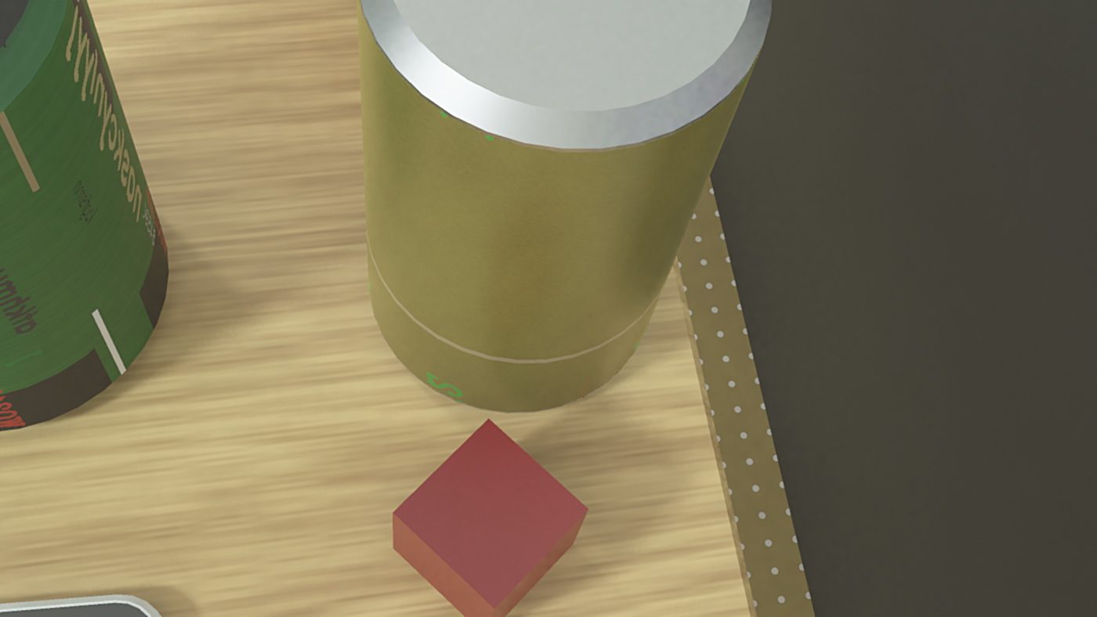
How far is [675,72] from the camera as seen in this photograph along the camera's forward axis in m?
0.208

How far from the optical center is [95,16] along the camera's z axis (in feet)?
1.134

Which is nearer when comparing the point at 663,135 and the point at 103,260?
the point at 663,135

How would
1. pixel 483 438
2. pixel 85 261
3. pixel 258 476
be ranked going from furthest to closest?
pixel 258 476 > pixel 483 438 > pixel 85 261

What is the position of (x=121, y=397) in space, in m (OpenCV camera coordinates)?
(-0.094, 0.020, 0.306)

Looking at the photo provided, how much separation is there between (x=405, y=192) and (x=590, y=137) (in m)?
0.046

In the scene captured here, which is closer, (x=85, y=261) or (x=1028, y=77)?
(x=85, y=261)

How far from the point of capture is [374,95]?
0.226 metres

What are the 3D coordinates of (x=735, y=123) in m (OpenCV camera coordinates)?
(0.171, -0.170, 1.276)

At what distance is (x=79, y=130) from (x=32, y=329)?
47mm

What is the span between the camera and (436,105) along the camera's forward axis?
0.680 ft

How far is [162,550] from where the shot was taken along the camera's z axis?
0.961 ft

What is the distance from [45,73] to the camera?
21.4 cm

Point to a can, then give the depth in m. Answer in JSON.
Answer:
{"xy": [537, 178], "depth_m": 0.214}

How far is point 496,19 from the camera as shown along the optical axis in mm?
209

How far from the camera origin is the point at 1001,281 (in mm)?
808

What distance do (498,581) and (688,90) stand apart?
11.0 centimetres

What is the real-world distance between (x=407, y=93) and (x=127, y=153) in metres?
0.079
